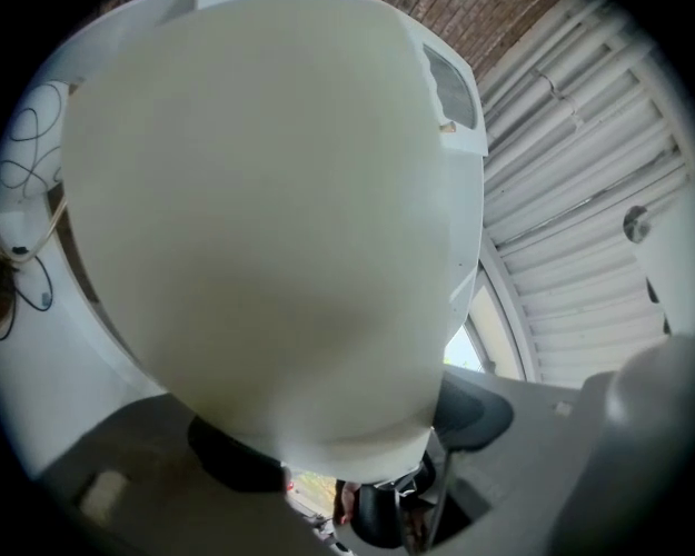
i need the depth for the surface at (482, 330)
Answer in cm.
Answer:
approximately 128cm
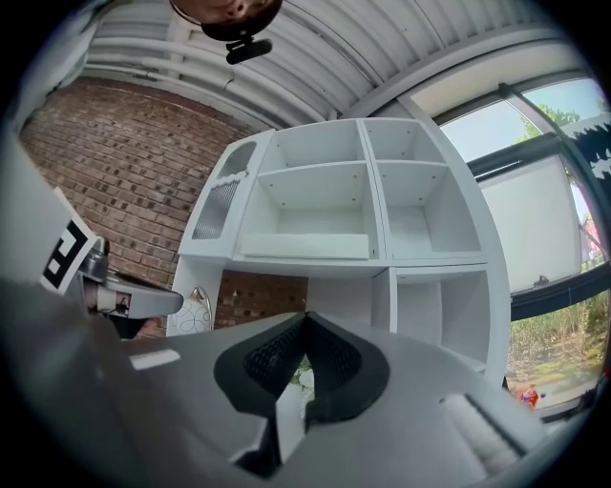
i need the depth for the surface at (199, 210)
Answer in cm.
Answer:
approximately 49cm
